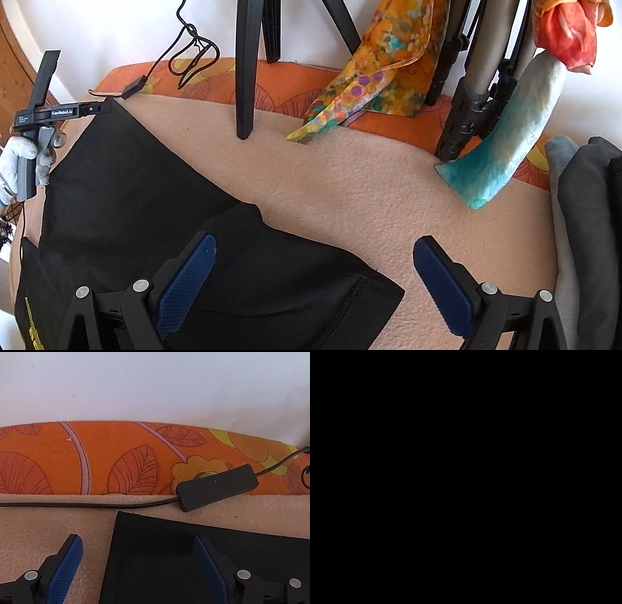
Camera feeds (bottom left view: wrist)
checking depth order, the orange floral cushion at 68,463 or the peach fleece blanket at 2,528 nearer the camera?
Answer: the peach fleece blanket
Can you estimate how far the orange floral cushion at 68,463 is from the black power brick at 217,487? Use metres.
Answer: approx. 0.126 metres
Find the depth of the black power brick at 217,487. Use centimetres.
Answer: approx. 14.5 centimetres
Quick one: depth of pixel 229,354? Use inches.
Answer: approx. 5.4 inches
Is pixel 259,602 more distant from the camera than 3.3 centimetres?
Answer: yes
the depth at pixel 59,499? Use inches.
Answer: approx. 5.3 inches
